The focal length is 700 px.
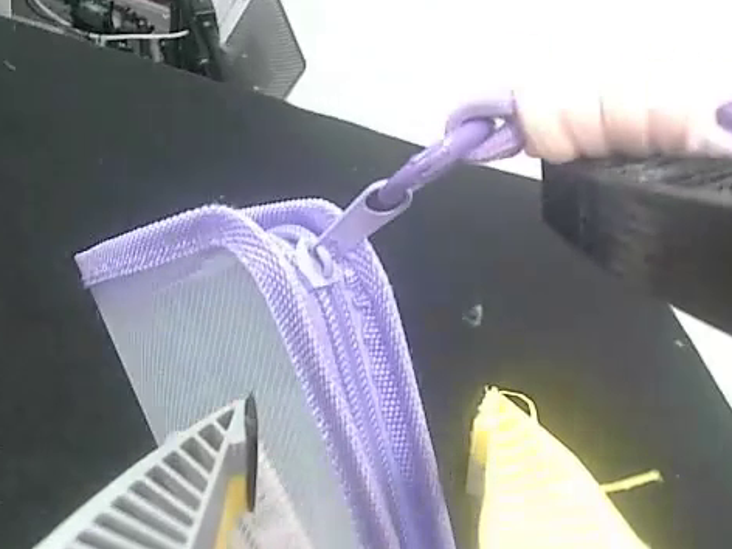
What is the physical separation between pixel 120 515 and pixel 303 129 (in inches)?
17.49

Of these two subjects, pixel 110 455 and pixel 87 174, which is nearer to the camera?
pixel 110 455

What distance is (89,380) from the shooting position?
1.004 feet

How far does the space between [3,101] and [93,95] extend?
0.178ft

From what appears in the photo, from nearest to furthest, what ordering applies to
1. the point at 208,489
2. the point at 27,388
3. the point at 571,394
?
the point at 208,489, the point at 27,388, the point at 571,394

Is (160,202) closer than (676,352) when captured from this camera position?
Yes

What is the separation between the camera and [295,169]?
47.9cm

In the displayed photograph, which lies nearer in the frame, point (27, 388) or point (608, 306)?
point (27, 388)

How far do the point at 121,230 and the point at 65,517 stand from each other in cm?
15.4

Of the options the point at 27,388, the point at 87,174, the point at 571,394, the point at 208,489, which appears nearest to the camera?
the point at 208,489

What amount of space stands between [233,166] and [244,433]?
0.348 metres

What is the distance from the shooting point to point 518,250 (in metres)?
0.574

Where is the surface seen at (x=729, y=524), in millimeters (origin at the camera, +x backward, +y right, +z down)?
(-505, 256, 176)

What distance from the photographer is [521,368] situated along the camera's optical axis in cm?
48.3

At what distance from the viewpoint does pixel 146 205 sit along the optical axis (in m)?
0.386

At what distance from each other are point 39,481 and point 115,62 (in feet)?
0.909

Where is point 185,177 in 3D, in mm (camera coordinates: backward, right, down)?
(-416, -107, -57)

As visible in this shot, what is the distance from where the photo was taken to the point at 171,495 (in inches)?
3.79

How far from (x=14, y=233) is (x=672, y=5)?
61.7 cm

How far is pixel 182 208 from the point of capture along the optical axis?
39.9cm

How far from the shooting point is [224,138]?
457 millimetres

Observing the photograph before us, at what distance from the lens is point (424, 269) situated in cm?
49.0

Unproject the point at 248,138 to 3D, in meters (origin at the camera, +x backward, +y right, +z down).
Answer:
(-0.471, -0.078, -0.091)
